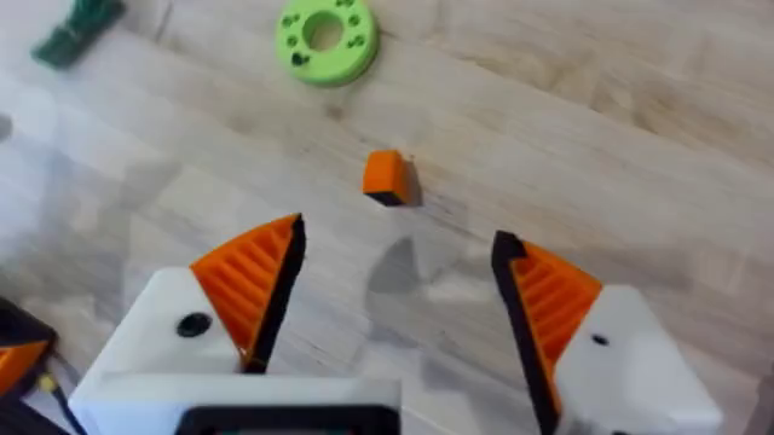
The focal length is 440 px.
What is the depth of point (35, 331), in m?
0.40
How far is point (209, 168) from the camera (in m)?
0.41
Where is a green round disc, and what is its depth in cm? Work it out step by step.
Location: (327, 67)
Opposite edges: (276, 42), (377, 42)
Size in pixels = 377 - 276 = 101 px
Physical size: about 9.0 cm
Depth = focal length * physical size / size in pixels = 440 * 9.0 / 101 = 39.2 cm
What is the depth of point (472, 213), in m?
0.36
